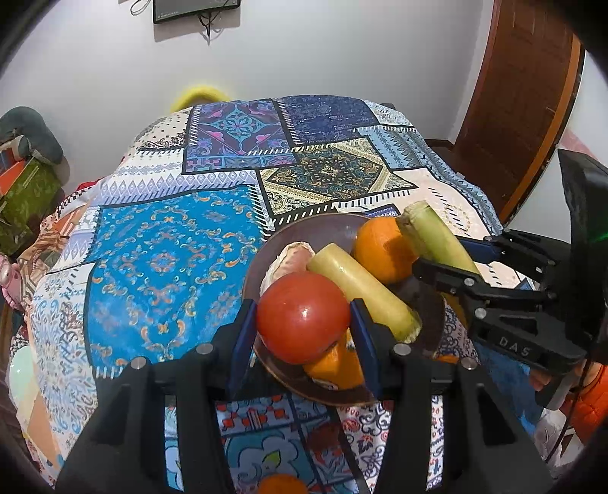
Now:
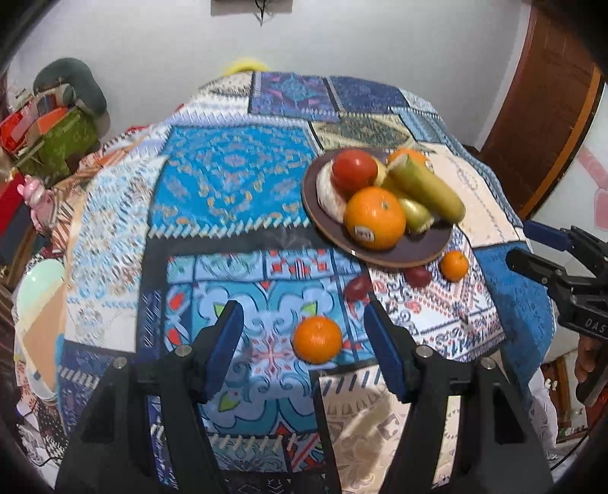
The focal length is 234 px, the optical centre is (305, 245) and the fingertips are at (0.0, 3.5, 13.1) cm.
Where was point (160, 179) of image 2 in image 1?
[87, 305]
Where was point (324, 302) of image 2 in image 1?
[287, 451]
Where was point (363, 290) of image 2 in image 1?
[331, 434]
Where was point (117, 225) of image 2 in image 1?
[64, 364]
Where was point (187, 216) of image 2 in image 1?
[123, 354]
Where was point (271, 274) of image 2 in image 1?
[223, 431]
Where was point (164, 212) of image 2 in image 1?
[100, 351]
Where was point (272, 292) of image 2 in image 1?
[228, 449]
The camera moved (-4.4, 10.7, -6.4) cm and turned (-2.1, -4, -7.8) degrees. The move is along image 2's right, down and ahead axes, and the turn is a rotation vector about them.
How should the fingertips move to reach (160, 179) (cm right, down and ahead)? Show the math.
In image 1: (87, 305)
Lens distortion: too large to triangulate
Depth ≈ 23.5 cm
Right of the camera ≈ -17.4 cm
Down from the camera ≈ -7.9 cm
Offset = (right, down, depth) - fingertips = (-17.4, -7.9, 23.5) - (0.0, 3.5, 13.1) = (-17.4, -11.4, 10.4) cm
Would the fingertips close on that exact spot? no
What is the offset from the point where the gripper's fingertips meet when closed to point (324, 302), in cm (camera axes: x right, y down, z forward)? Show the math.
In image 1: (287, 451)
Lens distortion: too large to triangulate
Depth ≈ 20.1 cm
Right of the camera ≈ 1.7 cm
Down from the camera ≈ 5.1 cm
Offset = (right, down, depth) - fingertips = (1.7, 5.1, 20.1) - (0.0, 3.5, 13.1) = (1.7, 1.6, 7.0) cm
Would the fingertips close on that exact spot? no
